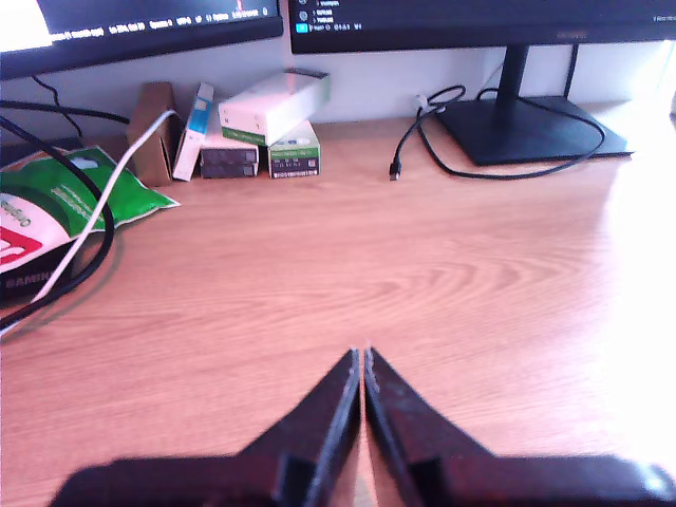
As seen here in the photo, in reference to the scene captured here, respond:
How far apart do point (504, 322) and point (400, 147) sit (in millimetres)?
247

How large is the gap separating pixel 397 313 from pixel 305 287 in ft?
0.218

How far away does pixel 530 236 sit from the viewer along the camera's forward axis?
0.387 m

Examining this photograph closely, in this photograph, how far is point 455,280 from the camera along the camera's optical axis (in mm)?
340

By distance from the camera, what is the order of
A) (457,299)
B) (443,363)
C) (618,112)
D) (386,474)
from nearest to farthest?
(386,474)
(443,363)
(457,299)
(618,112)

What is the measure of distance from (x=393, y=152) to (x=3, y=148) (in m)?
0.394

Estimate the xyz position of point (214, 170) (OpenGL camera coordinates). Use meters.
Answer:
(-0.124, 0.085, -0.456)

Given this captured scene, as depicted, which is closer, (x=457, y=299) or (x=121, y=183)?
(x=457, y=299)

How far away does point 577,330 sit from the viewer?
0.987 ft

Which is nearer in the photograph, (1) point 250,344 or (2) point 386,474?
(2) point 386,474

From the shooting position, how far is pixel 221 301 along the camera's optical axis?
319 millimetres

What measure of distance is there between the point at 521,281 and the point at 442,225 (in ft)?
0.281

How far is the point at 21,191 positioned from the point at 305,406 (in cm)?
38.4

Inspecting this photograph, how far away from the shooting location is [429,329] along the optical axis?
30.1 cm

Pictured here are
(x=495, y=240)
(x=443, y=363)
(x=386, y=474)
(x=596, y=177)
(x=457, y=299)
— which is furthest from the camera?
(x=596, y=177)

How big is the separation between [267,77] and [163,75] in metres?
0.113

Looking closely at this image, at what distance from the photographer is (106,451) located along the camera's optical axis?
0.757 ft

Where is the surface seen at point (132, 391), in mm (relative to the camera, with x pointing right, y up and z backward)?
(-115, -71, -260)

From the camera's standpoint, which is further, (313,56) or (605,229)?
(313,56)

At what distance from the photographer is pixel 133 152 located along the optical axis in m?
0.428

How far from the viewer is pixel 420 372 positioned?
0.895 feet

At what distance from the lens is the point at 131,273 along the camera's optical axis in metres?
0.343

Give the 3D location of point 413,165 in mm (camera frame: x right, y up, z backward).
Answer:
(70, 97, -493)
